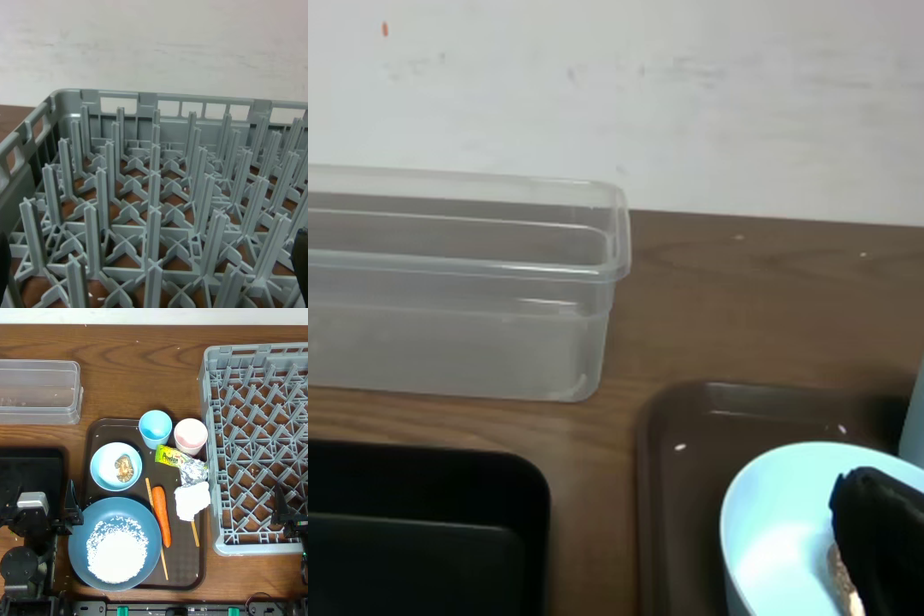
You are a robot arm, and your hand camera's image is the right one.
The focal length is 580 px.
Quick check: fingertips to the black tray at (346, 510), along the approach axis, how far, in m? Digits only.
0.132
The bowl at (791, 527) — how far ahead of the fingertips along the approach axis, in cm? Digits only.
12.4
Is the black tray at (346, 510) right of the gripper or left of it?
left
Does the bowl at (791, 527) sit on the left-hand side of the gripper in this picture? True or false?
false
